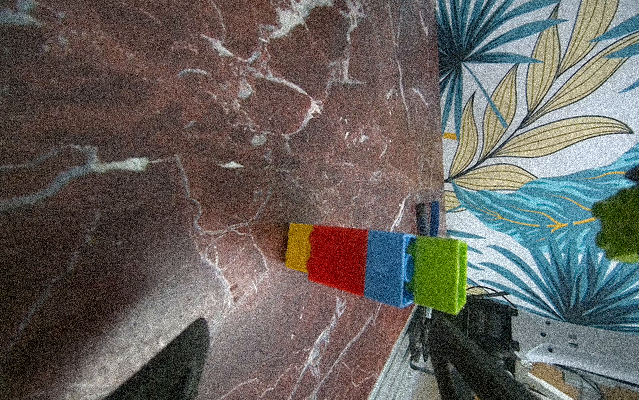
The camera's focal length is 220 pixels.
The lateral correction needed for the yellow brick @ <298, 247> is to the left.
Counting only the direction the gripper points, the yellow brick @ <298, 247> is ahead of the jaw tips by 69 mm.
